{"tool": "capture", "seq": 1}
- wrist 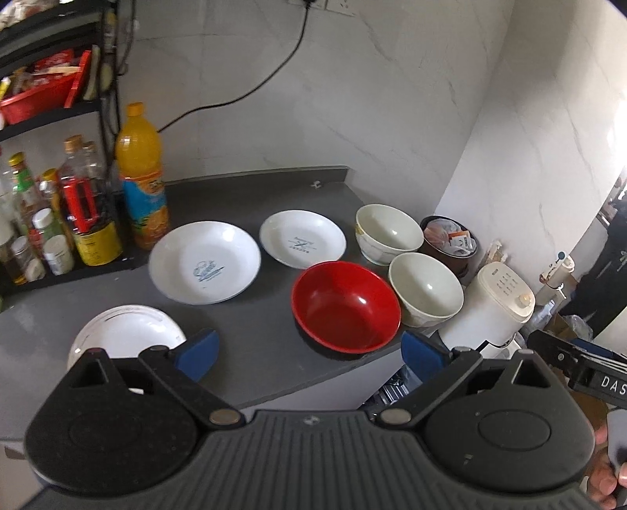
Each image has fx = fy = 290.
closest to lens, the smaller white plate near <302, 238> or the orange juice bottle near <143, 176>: orange juice bottle
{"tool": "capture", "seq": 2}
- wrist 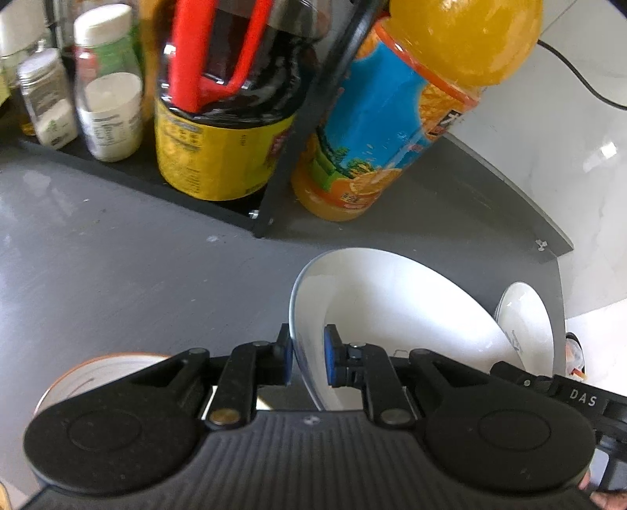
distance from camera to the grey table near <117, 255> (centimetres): 19.4
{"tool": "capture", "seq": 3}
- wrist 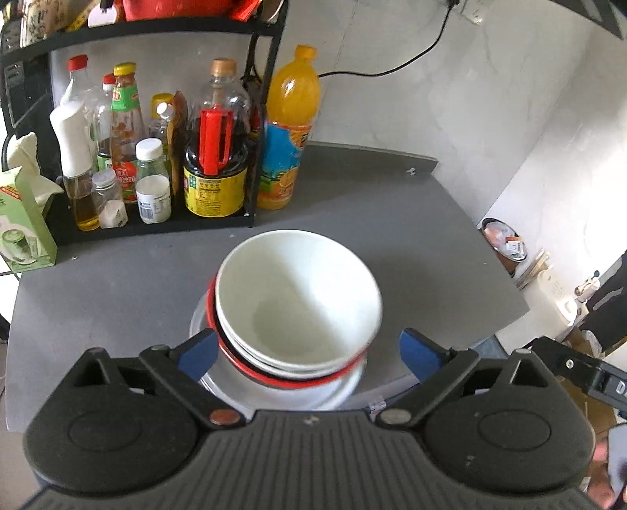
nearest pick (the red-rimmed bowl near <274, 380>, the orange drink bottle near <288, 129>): red-rimmed bowl
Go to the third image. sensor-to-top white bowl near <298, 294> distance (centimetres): 33.8
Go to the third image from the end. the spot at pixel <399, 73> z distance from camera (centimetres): 66.5
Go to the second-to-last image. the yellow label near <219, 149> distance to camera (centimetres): 15.9
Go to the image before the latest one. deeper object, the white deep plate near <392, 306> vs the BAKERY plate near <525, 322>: BAKERY plate
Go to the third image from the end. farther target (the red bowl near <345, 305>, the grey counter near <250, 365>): red bowl
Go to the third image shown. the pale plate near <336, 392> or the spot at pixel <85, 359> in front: spot at pixel <85, 359>
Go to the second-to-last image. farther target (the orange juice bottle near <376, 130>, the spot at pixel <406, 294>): spot at pixel <406, 294>
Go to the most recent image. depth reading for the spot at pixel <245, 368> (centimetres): 23.3
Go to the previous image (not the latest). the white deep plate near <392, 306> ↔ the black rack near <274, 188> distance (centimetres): 11.9
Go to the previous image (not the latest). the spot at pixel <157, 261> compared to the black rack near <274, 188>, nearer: black rack near <274, 188>
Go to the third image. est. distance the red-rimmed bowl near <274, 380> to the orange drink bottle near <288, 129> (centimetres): 34.1
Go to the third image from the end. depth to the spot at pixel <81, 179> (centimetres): 34.8
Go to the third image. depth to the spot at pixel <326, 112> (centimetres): 58.8
